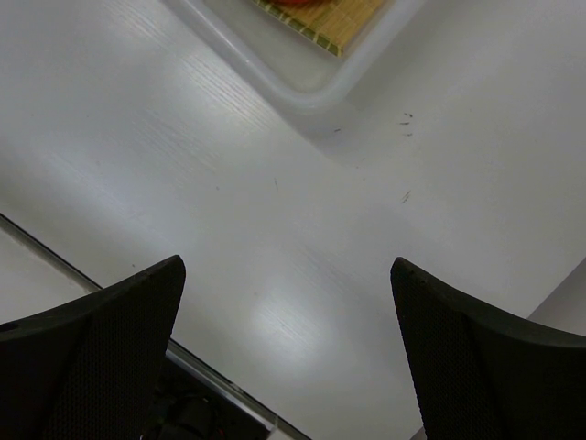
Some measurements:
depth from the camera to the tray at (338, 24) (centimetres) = 38
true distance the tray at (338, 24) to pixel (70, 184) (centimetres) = 37
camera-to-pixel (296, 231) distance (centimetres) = 45
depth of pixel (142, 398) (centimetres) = 11
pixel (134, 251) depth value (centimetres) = 45
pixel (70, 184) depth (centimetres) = 44
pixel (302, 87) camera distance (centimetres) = 42
